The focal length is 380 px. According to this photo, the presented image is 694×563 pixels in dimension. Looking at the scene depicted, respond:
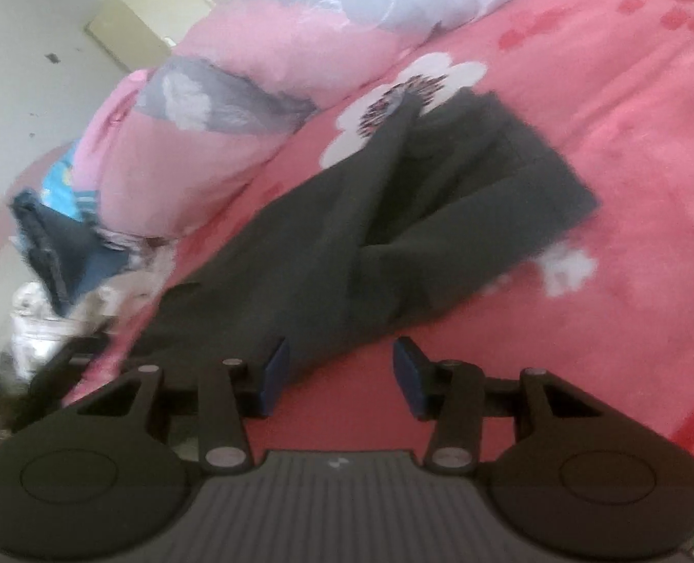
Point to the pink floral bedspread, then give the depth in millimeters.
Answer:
(639, 146), 167 millimeters

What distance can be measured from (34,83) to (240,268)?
2.218 m

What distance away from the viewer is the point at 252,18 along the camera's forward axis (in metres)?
0.494

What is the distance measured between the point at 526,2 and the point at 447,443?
2.048 ft

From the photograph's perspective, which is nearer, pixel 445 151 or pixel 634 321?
pixel 634 321

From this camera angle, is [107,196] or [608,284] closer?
[608,284]

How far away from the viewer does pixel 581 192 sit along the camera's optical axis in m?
0.173

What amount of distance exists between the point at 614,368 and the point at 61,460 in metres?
0.171

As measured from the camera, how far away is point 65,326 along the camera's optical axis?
0.573 m

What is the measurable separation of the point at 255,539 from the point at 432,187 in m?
0.259

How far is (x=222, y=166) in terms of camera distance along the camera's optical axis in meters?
0.609

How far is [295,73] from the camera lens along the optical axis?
1.735ft

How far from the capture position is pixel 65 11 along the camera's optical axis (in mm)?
1686

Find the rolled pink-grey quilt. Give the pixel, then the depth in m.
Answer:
(239, 95), 0.570 m

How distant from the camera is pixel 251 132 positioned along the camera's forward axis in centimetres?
60.2

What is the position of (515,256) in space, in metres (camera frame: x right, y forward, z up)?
(0.088, 0.186, 0.012)

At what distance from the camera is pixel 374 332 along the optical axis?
21.9 cm

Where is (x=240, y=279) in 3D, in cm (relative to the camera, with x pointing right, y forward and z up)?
(-10.1, 35.5, 0.2)

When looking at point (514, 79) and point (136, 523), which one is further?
point (514, 79)
